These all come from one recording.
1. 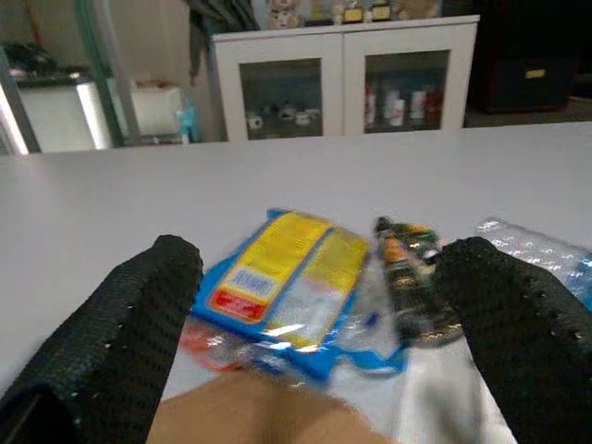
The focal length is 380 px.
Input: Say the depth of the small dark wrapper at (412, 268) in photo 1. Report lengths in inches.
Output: approx. 10.0 in
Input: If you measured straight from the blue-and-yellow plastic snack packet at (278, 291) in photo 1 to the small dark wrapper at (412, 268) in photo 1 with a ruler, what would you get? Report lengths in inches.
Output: approx. 3.7 in
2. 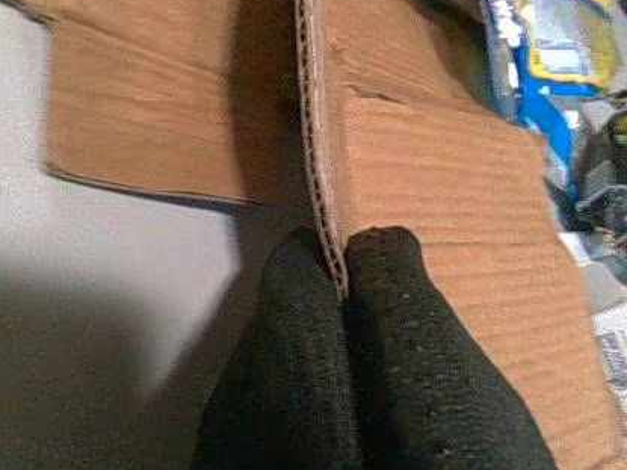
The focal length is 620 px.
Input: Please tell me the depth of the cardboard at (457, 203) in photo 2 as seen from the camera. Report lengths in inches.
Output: approx. 6.4 in
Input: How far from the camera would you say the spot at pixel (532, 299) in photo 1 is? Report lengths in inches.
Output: approx. 2.8 in
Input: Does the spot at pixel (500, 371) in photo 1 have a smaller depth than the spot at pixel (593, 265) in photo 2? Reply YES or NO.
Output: YES
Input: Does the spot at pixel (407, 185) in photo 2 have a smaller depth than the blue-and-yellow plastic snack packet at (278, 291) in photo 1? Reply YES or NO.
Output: YES
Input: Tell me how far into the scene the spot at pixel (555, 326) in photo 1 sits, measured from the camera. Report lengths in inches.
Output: approx. 2.5 in
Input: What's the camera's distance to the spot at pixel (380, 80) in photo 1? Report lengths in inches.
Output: approx. 40.3 in
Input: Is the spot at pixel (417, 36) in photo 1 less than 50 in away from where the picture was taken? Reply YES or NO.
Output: YES
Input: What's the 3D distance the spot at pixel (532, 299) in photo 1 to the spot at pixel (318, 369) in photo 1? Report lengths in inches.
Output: approx. 5.7 in
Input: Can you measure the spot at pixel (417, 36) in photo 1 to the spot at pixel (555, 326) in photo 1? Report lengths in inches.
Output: approx. 41.1 in
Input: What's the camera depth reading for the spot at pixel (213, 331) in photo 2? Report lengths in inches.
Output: approx. 4.1 in
